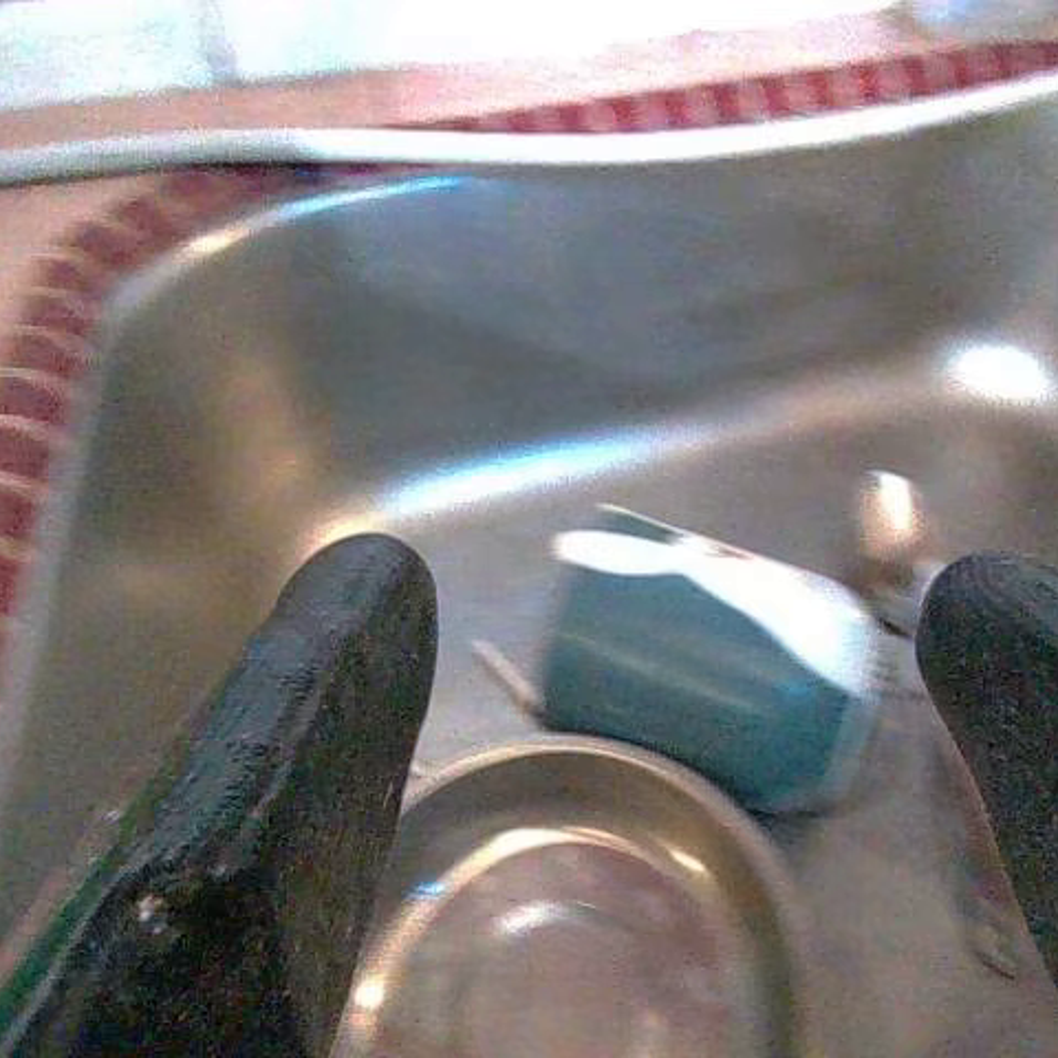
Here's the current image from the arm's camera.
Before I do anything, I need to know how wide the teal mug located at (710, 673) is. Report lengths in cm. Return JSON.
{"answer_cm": 6.7}

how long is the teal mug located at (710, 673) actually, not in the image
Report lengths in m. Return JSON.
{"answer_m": 0.100}

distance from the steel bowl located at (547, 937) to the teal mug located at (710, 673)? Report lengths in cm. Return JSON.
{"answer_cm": 8.7}

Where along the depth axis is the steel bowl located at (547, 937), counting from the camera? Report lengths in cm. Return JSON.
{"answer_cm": 24.9}

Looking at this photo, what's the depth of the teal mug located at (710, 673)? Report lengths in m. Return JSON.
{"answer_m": 0.258}

